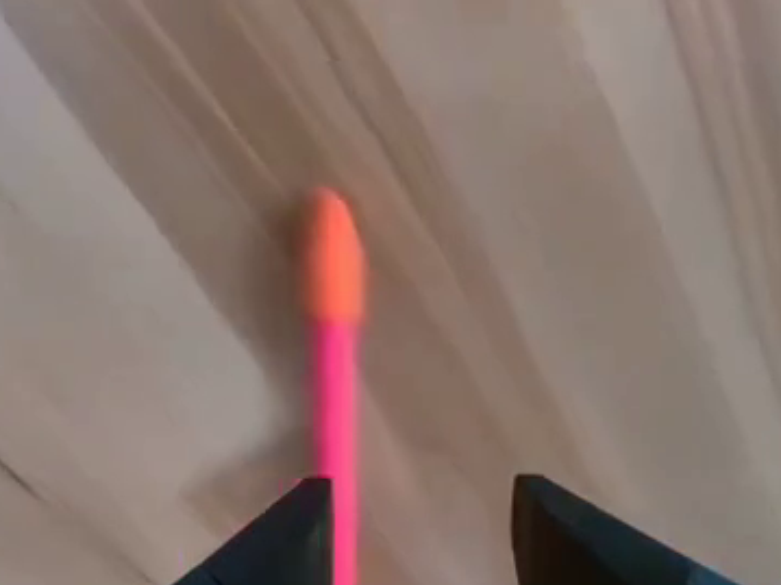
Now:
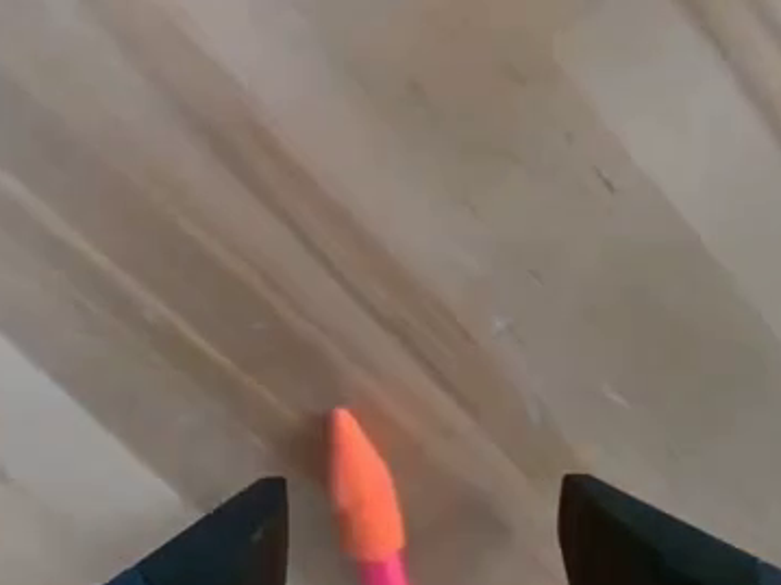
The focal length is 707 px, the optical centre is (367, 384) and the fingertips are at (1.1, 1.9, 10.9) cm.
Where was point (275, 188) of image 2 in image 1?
out of view
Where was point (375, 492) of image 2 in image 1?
[343, 268]
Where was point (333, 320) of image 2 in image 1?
[333, 116]
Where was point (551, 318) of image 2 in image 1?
[500, 157]
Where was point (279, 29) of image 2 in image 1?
out of view
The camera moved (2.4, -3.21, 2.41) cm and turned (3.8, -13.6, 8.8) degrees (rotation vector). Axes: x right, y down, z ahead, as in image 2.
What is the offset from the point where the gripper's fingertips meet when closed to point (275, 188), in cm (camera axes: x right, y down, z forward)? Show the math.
Same point in image 1: out of view, so can't triangulate
Estimated depth: about 10.5 cm
Right of the camera = (x - centre x) * depth / focal length = (275 - 367) * 10.5 / 707 = -1.4 cm
Down from the camera = (y - centre y) * depth / focal length = (188 - 384) * 10.5 / 707 = -2.9 cm
From the fingertips = (right, down, depth) - fingertips = (-1.4, -2.9, 10.5) - (1.1, 1.9, 10.9) = (-2.5, -4.8, -0.4) cm
Would closing now pinch that exact spot? no
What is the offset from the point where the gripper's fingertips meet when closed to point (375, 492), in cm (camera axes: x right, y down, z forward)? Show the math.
Same point in image 1: (343, 268)
Lens distortion: small
Without the rotation = (343, 268) rotated by (-3.8, 13.6, -8.8) degrees = (497, 306)
Disparity in y = 306 - 492 = -186 px
Pixels from centre = 306 - 384 = -78 px
Depth = (focal length * move down - pixels from centre * move ahead) / disparity = (707 * (-3.21) - (-78) * 2.41) / (-186) = (-2269.47 - (-187.98)) / (-186) = -2081.49 / (-186) = 11.2 cm
Right of the camera = (x - centre x) * depth / focal length = (375 - 367) * 11.2 / 707 = 0.1 cm
Down from the camera = (y - centre y) * depth / focal length = (492 - 384) * 11.2 / 707 = 1.7 cm
From the fingertips = (right, down, depth) - fingertips = (0.1, 1.7, 11.2) - (1.1, 1.9, 10.9) = (-1.0, -0.2, 0.3) cm
Would closing now pinch that exact spot? yes
